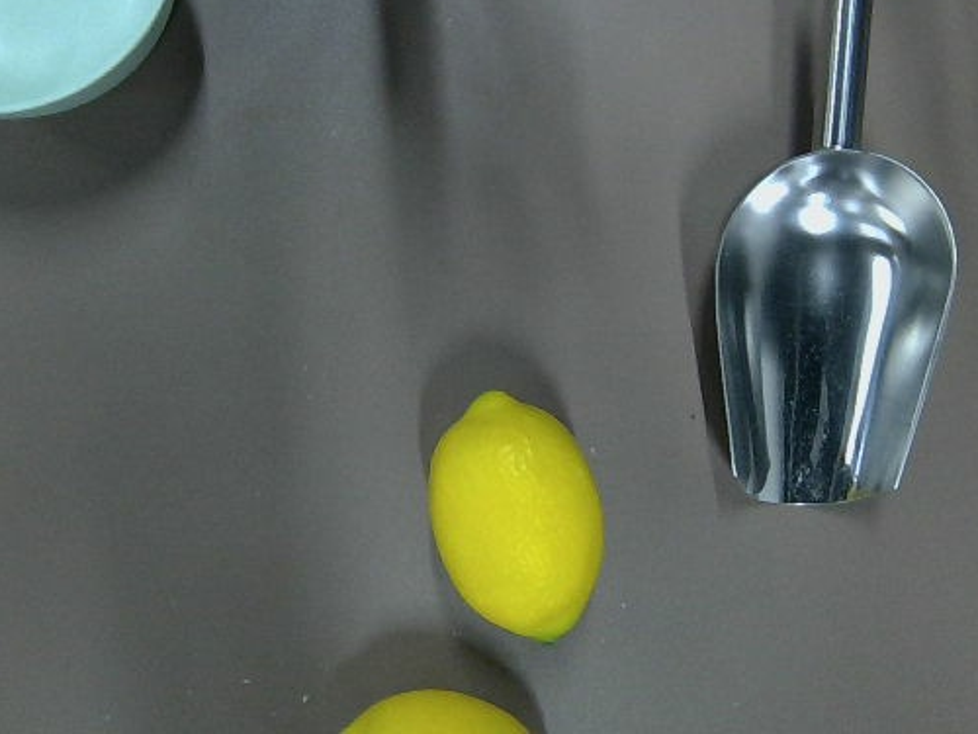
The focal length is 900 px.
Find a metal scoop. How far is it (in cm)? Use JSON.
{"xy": [836, 265], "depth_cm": 36.6}
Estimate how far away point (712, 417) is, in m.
0.388
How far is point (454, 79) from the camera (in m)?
0.398
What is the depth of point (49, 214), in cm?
38.0
